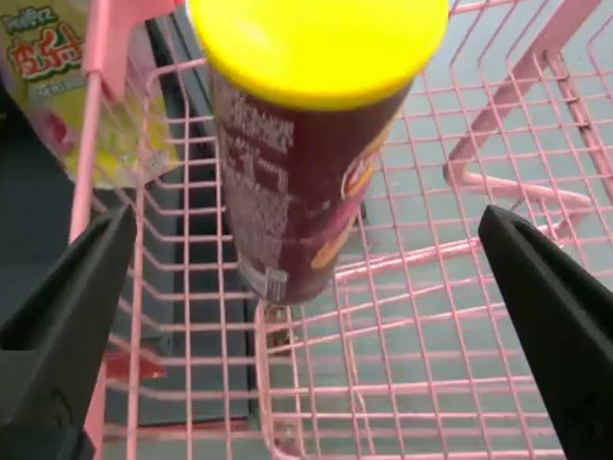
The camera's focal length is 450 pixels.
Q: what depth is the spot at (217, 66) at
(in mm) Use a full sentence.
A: Relative to the camera, the spot at (217, 66) sits at a depth of 112 mm.
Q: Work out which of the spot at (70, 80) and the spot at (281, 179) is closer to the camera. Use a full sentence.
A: Of the spot at (70, 80) and the spot at (281, 179), nearest the camera position is the spot at (281, 179).
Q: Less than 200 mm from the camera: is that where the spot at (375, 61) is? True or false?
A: true
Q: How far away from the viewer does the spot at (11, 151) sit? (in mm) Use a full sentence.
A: Relative to the camera, the spot at (11, 151) sits at a depth of 471 mm.
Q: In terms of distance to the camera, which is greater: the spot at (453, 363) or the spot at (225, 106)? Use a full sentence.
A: Of the spot at (453, 363) and the spot at (225, 106), the more distant from the viewpoint is the spot at (453, 363).
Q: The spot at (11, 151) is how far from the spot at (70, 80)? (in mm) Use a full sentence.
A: The Euclidean distance from the spot at (70, 80) to the spot at (11, 151) measures 177 mm.
